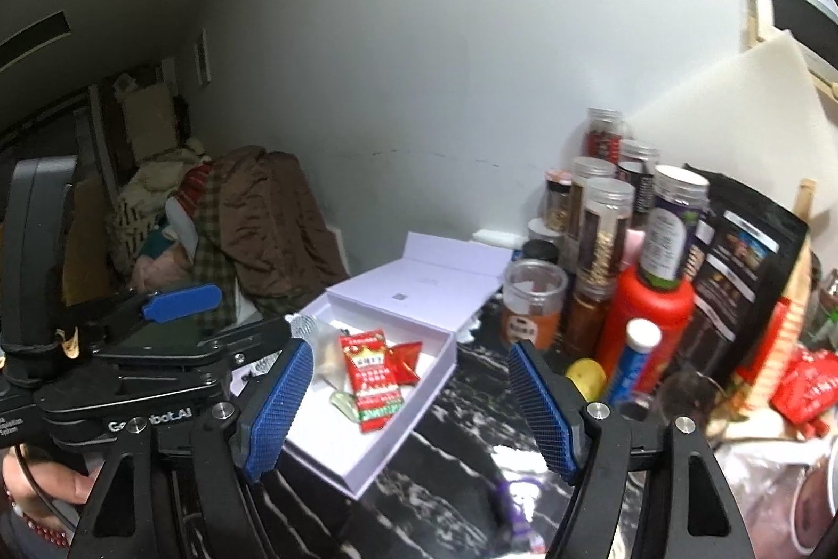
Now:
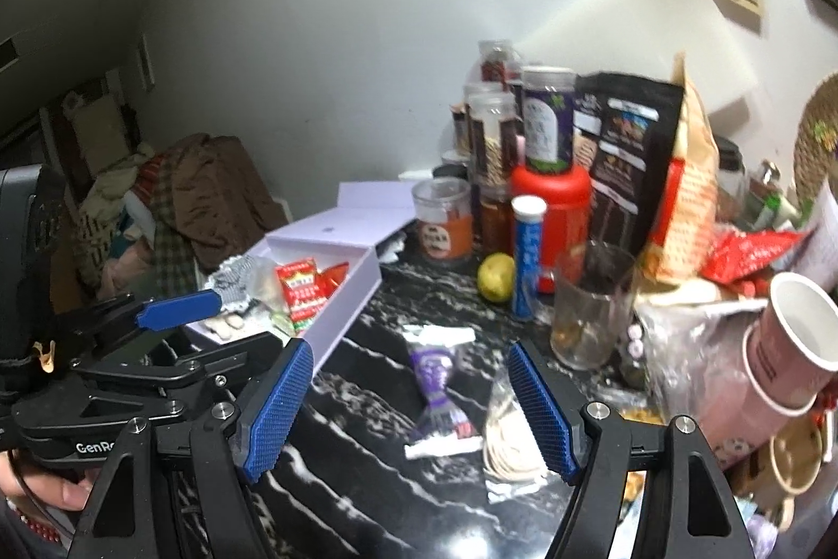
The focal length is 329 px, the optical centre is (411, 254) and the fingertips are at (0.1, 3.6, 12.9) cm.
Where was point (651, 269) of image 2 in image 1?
[734, 402]
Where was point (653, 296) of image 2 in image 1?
[727, 427]
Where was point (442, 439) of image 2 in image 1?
[515, 557]
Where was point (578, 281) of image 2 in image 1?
[663, 403]
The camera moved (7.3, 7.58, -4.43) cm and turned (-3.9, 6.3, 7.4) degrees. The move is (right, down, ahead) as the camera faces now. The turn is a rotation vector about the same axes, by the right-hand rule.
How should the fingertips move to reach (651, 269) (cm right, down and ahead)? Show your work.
In image 1: (734, 402)
Lens distortion: too large to triangulate
Depth by eye ≈ 25.4 cm
Right of the camera ≈ 23.0 cm
Down from the camera ≈ 1.4 cm
From the fingertips = (right, down, depth) - fingertips = (23.0, 1.4, 25.4) - (0.1, 3.6, 12.9) = (22.9, -2.2, 12.5) cm
Between the fingers? no
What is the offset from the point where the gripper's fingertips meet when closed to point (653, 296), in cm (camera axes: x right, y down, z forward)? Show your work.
In image 1: (727, 427)
Lens distortion: too large to triangulate
Depth by eye ≈ 25.4 cm
Right of the camera ≈ 23.4 cm
Down from the camera ≈ 4.1 cm
From the fingertips = (right, down, depth) - fingertips = (23.4, 4.1, 25.4) - (0.1, 3.6, 12.9) = (23.3, 0.5, 12.5) cm
Between the fingers? no
